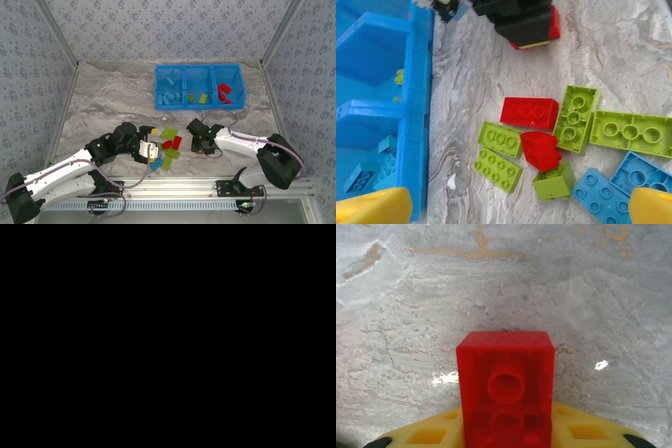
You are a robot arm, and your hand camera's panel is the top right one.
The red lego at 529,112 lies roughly 6in from the fingertips.
